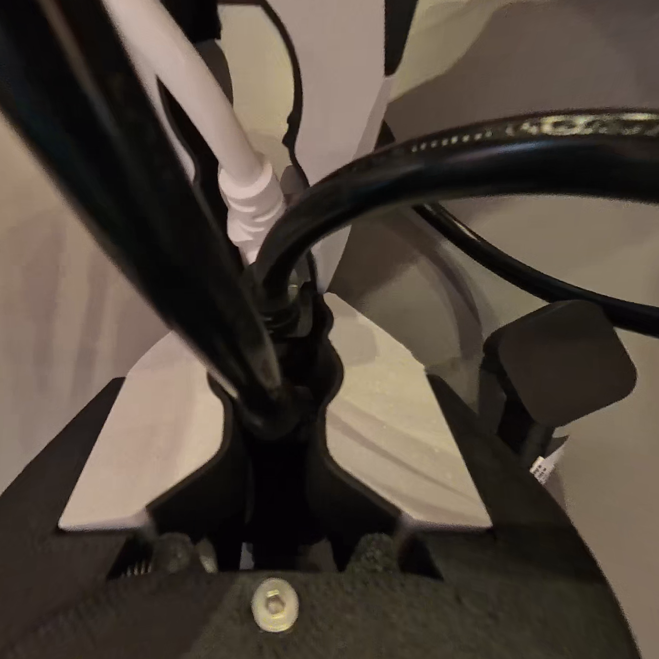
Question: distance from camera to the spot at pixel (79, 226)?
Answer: 17.4cm

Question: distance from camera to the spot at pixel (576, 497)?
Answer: 15.8cm

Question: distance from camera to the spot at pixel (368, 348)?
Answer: 10.3cm

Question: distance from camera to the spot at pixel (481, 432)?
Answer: 8.2cm

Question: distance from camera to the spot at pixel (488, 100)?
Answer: 21.5cm

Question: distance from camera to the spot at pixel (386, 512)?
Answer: 6.5cm

